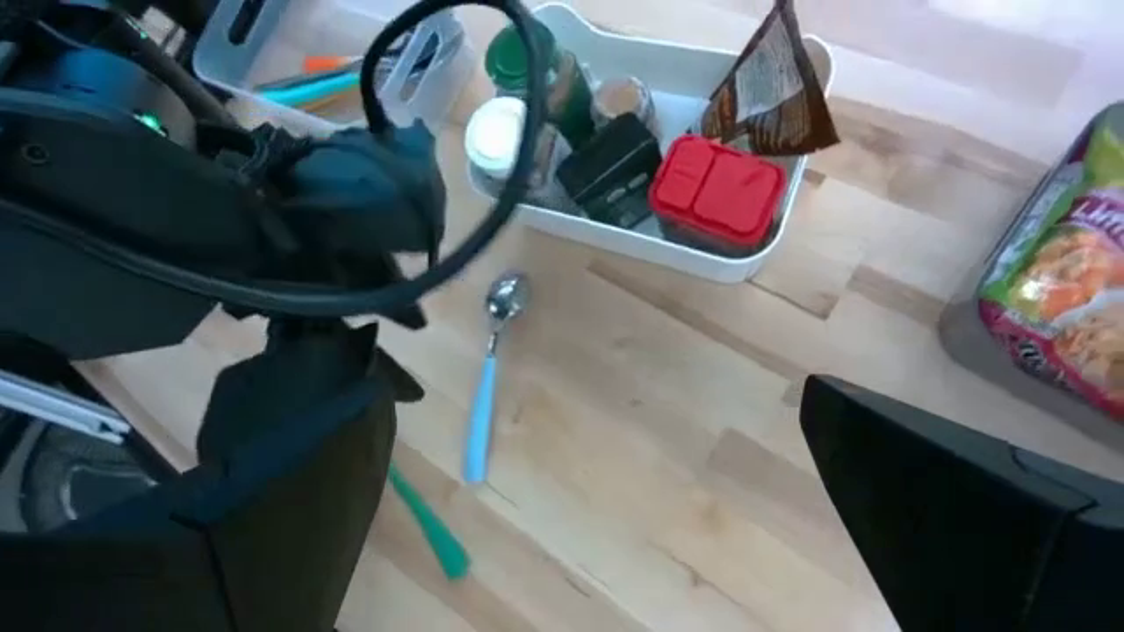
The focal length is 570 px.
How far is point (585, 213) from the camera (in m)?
0.370
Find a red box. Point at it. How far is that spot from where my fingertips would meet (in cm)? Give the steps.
Where the fingertips would meet: at (613, 410), depth ≈ 10.9 cm
Red box: at (719, 190), depth ≈ 30.3 cm
Forward = object depth − fingertip depth = 30.3 − 10.9 = 19.4 cm
Right of the fingertips ≈ 7.5 cm
Down from the fingertips ≈ -8.4 cm
Total distance = √(forward² + right² + down²) = √(19.4² + 7.5² + (-8.4)²) = 22.4 cm
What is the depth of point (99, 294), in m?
0.144
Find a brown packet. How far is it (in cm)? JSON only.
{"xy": [771, 97], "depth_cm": 31.9}
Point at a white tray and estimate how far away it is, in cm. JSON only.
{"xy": [691, 257], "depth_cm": 31.8}
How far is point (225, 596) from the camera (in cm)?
6.1
